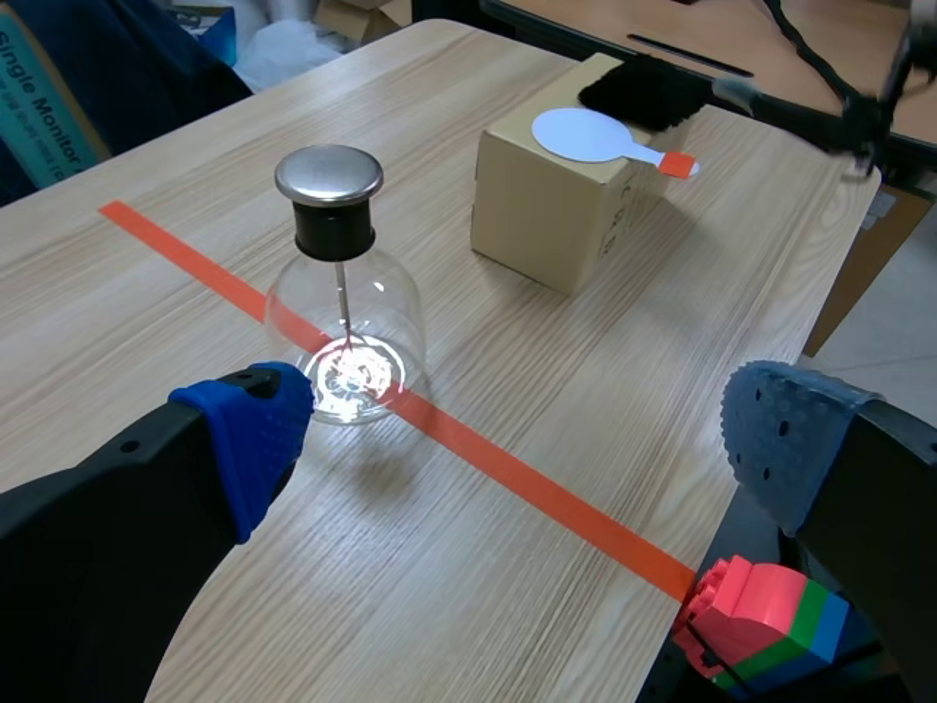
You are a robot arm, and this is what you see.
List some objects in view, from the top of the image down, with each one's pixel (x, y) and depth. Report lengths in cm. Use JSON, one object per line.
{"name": "white plastic bag", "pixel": [283, 50], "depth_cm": 219.2}
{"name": "black fuzzy brush", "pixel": [649, 93], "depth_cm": 42.3}
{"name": "brown cardboard box", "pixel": [893, 214], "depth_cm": 76.3}
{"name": "beige cardboard box", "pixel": [543, 216], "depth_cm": 40.8}
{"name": "clear glass bottle", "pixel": [344, 312], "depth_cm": 30.3}
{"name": "colorful toy block", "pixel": [773, 626], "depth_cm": 25.8}

